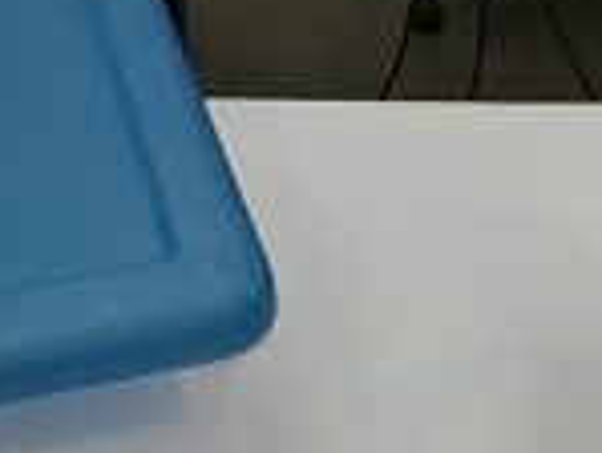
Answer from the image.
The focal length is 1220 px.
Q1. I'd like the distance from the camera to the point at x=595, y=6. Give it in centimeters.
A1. ~252.4 cm

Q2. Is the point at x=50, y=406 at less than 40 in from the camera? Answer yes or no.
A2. Yes

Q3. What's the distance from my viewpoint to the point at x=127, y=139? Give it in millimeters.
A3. ~415 mm

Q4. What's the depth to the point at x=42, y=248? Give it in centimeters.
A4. ~38.0 cm

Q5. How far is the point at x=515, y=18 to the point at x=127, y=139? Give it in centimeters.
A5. ~217.9 cm

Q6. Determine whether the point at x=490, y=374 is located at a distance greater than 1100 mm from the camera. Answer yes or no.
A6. No

